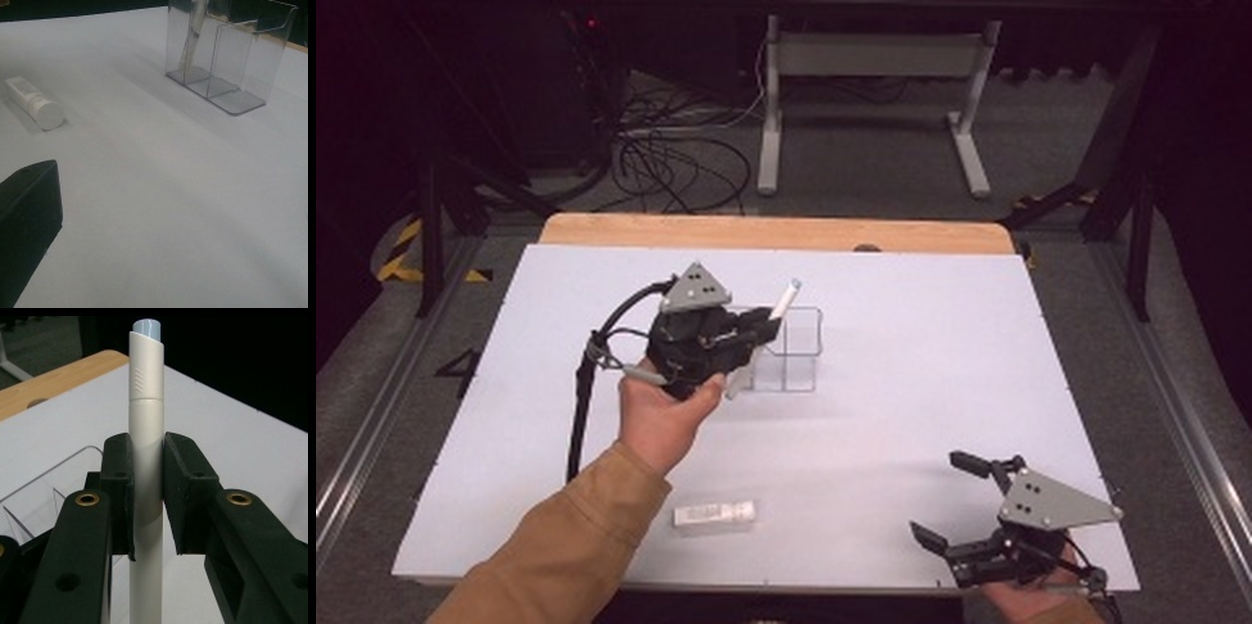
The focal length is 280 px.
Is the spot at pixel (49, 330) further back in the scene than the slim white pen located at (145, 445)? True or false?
true

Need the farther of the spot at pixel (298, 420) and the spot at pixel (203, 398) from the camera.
the spot at pixel (298, 420)

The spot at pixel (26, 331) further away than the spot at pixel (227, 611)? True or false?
true

